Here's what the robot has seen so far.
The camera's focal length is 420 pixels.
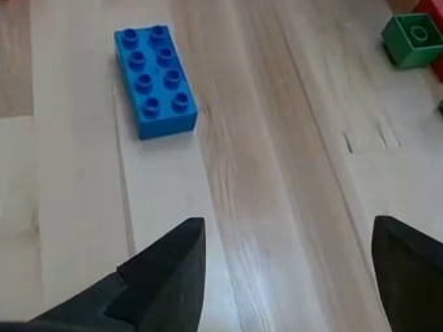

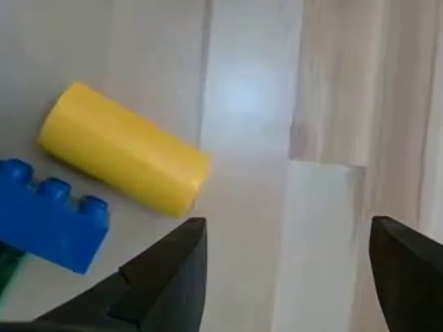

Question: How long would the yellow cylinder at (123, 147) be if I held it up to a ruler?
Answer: 6.1 cm

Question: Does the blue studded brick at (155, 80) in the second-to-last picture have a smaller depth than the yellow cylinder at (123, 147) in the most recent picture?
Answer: no

